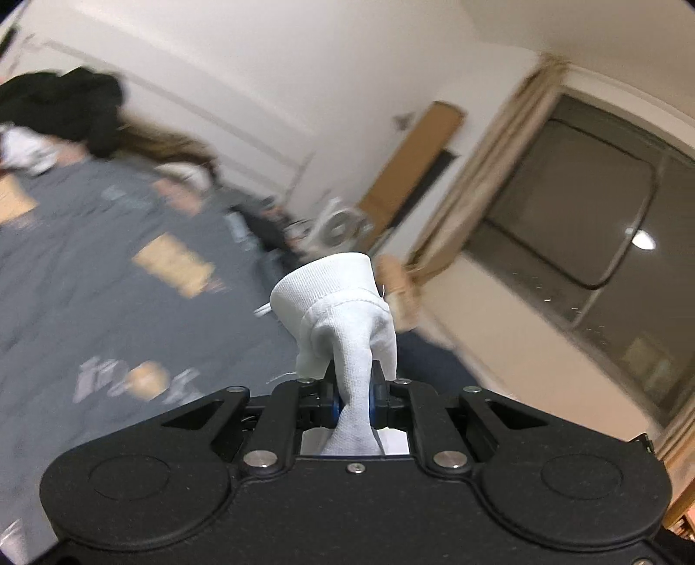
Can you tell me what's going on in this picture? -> A black gripper is holding up a piece of white ribbed fabric in a tilted view of a room with a grey patterned bed cover, a curtain and a dark window.
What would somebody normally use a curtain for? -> It is normally used to cover a window for privacy or to block light.
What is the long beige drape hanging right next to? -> The dark window
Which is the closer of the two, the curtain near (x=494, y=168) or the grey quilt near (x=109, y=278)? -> The grey quilt.
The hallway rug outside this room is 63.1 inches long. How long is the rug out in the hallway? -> The hallway rug is 63.1 inches long.
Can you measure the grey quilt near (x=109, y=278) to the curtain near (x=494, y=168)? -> Approx. 1.77m.
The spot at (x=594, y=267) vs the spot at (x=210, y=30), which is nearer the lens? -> The spot at (x=210, y=30).
